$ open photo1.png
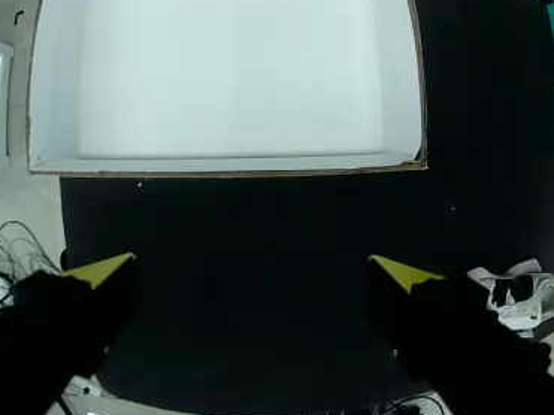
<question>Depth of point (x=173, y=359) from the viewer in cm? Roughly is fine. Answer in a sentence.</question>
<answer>The z-distance from the camera to point (x=173, y=359) is 40 cm.</answer>
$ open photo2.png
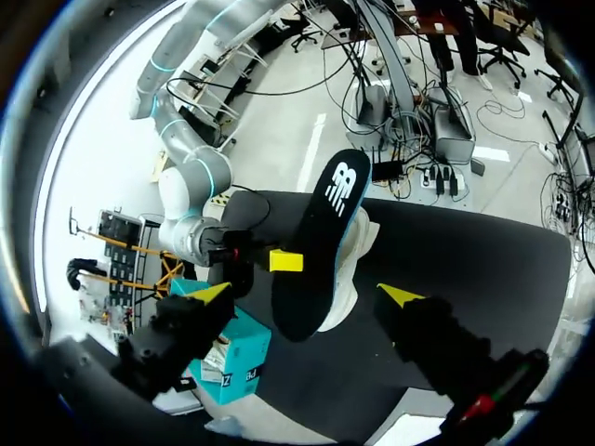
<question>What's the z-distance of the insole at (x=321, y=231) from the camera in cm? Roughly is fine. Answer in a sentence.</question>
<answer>From the viewpoint of this photo, the insole at (x=321, y=231) is 22 cm away.</answer>
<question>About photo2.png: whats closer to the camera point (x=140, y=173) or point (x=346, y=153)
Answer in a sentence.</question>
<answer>Of point (x=140, y=173) and point (x=346, y=153), the camera is closer to point (x=346, y=153).</answer>
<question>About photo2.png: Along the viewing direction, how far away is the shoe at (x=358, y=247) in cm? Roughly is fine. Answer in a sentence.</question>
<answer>The picture puts the shoe at (x=358, y=247) at a depth of 36 cm.</answer>
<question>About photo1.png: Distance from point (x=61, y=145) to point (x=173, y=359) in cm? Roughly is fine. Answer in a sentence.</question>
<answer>The Euclidean distance from point (x=173, y=359) to point (x=61, y=145) measures 32 cm.</answer>
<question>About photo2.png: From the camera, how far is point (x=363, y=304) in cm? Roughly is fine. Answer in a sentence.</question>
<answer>The camera sees point (x=363, y=304) at a depth of 39 cm.</answer>
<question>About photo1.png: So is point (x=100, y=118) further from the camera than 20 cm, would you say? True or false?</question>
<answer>True.</answer>
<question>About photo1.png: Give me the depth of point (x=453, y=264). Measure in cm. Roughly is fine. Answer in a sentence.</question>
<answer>The camera sees point (x=453, y=264) at a depth of 40 cm.</answer>
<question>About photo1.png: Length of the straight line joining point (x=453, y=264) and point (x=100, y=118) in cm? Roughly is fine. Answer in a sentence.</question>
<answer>A string stretched from point (x=453, y=264) to point (x=100, y=118) would measure 51 cm.</answer>
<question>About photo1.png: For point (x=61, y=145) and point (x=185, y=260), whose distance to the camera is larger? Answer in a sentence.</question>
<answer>Measured from the camera, the farther of point (x=61, y=145) and point (x=185, y=260) is point (x=185, y=260).</answer>
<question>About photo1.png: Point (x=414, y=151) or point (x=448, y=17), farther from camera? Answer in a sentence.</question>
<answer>Between point (x=414, y=151) and point (x=448, y=17), the more distant from the lens is point (x=448, y=17).</answer>
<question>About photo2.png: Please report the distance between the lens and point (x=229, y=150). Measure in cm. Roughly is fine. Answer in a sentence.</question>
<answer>Point (x=229, y=150) is at a depth of 255 cm.</answer>
